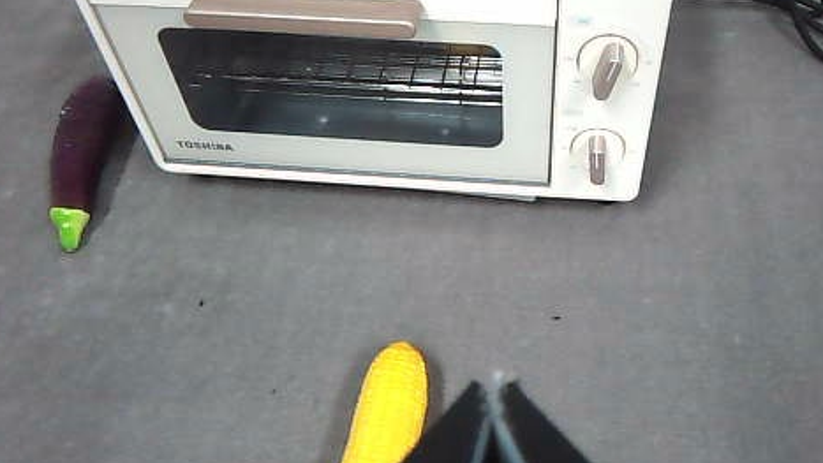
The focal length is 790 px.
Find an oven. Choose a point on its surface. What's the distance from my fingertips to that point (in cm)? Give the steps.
Where the fingertips would meet: pixel (498, 398), depth ≈ 13.4 cm
Oven: pixel (383, 16), depth ≈ 45.1 cm
Forward = object depth - fingertip depth = 45.1 - 13.4 = 31.7 cm
Right of the fingertips ≈ -6.5 cm
Down from the fingertips ≈ -15.6 cm
Distance = √(forward² + right² + down²) = √(31.7² + (-6.5)² + (-15.6)²) = 35.9 cm
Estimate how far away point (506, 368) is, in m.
0.52
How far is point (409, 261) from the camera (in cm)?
58.1
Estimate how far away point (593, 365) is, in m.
0.53
